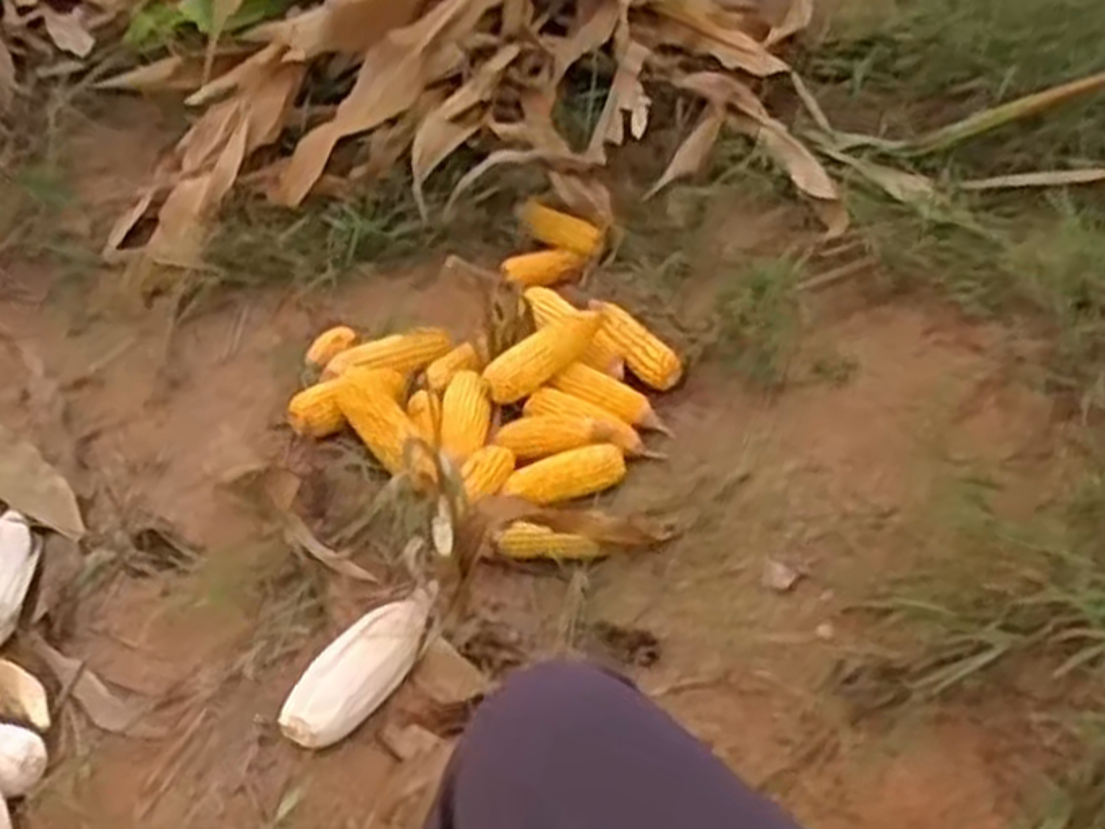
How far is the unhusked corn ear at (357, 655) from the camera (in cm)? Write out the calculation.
Edge pixels: (284, 737), (437, 584)
True span ≈ 19.2 cm
Span in the image = √((437 − 284)² + (737 − 584)²) = 216 px
Focal length ≈ 1240 px
Depth = focal length × true span / span in the image = 1240 × 19.2 / 216 = 110.2 cm
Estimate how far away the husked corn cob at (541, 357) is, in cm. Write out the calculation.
Edge pixels: (487, 393), (601, 317)
True span ≈ 16.0 cm
Span in the image = √((601 − 487)² + (393 − 317)²) = 137 px
Depth = focal length × true span / span in the image = 1240 × 16.0 / 137 = 144.8 cm
